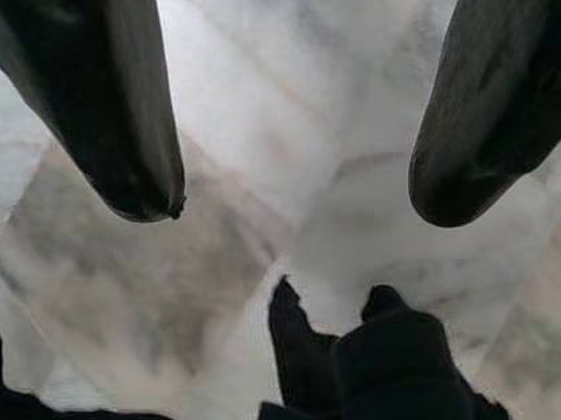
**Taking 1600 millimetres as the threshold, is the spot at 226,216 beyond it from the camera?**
no

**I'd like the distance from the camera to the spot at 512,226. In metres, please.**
around 0.686 metres

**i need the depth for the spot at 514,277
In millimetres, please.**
around 702 millimetres

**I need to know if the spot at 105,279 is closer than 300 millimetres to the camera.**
no

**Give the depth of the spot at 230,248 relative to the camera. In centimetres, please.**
around 66.9 centimetres

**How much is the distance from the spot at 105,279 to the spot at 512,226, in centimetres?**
around 52.3 centimetres

